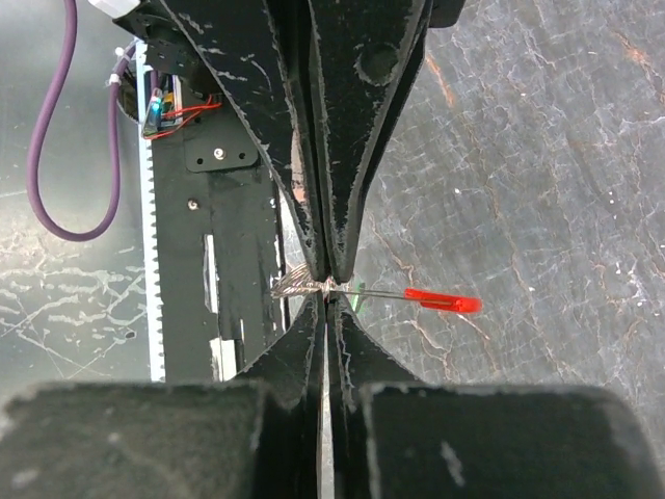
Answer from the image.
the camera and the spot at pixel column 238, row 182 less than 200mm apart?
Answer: No.
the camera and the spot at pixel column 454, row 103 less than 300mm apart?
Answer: No.
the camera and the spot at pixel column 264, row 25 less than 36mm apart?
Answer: No.
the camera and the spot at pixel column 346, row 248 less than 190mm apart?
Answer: Yes.
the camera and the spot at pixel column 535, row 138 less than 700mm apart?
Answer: Yes.
